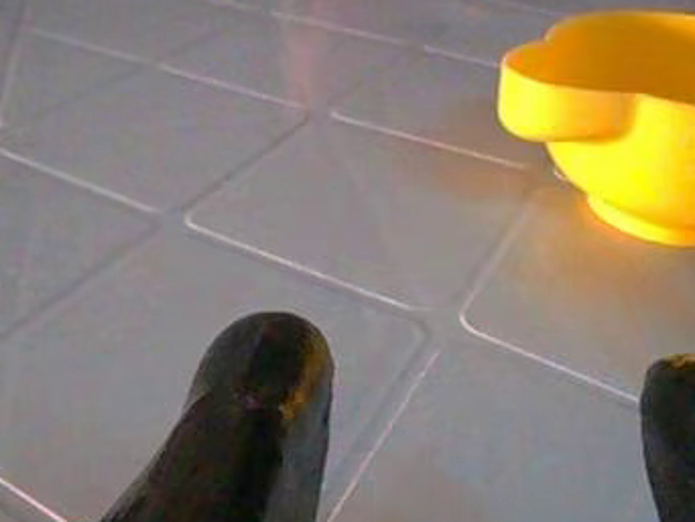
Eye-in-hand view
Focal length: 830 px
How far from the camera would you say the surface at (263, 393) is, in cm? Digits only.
8.1
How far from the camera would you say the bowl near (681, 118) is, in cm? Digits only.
22.1
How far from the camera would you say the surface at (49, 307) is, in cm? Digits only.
23.7
